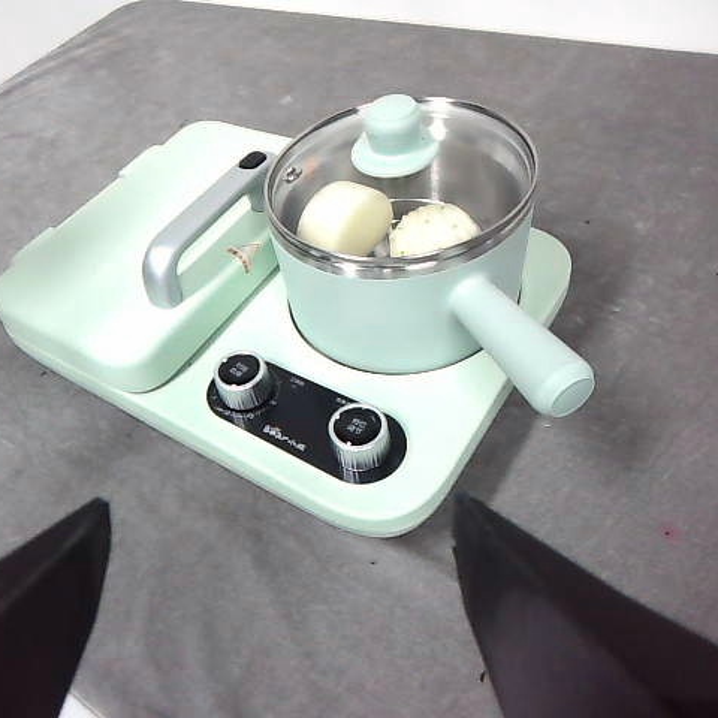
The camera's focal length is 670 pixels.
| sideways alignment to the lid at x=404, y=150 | 2.7 inches right |
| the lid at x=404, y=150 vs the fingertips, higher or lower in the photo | higher |
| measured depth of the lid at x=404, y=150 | 14.7 inches |
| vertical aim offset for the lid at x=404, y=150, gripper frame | 1.7 inches up |
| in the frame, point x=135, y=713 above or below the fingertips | below |
